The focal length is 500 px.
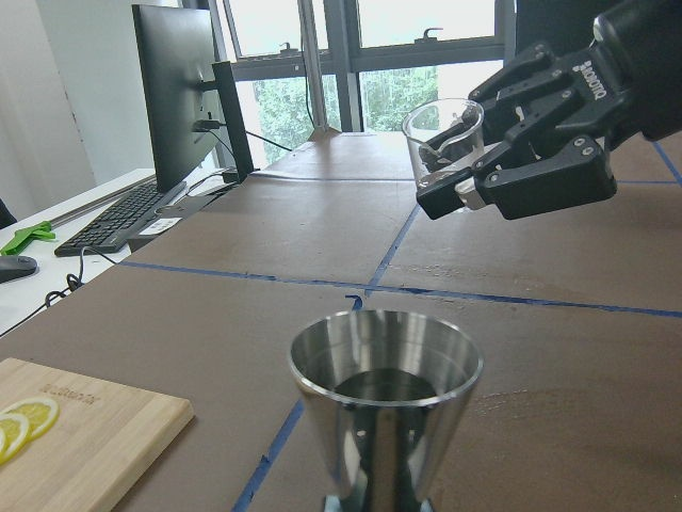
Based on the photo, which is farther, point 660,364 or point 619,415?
point 660,364

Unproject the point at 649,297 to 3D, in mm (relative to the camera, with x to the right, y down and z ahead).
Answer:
(323, 40, 519)

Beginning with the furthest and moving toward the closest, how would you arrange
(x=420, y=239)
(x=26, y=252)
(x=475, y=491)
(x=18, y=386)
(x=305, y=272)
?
(x=26, y=252) > (x=420, y=239) > (x=305, y=272) > (x=18, y=386) > (x=475, y=491)

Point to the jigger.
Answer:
[384, 389]

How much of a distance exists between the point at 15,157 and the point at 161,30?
1.82 meters

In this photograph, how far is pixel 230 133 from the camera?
1128 mm

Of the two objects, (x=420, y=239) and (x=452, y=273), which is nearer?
(x=452, y=273)

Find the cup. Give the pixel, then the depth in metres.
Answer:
[442,140], 0.314 metres

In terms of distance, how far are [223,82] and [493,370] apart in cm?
89.3

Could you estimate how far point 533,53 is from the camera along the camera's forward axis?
0.31 meters

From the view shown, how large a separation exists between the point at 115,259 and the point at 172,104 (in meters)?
0.34

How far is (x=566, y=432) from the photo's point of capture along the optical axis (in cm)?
37.4

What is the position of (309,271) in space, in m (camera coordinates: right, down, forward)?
(-0.042, 0.017, 0.656)

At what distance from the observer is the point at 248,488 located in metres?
0.36

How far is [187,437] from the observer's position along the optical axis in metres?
0.41

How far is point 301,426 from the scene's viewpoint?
410mm

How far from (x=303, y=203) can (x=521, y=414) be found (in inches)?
23.25

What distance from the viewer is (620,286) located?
54.3 cm

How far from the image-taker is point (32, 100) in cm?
210.4
